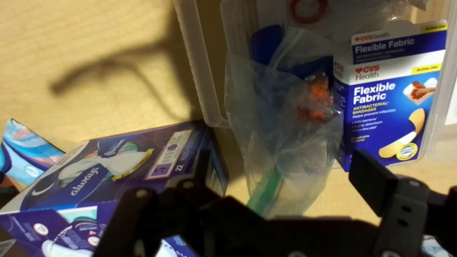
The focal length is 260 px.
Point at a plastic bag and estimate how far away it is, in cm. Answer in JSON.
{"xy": [284, 116], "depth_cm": 24.3}
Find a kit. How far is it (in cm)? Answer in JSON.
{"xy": [386, 70], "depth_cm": 20.7}
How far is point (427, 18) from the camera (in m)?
0.22
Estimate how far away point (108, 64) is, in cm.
30.5
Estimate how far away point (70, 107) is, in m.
0.34
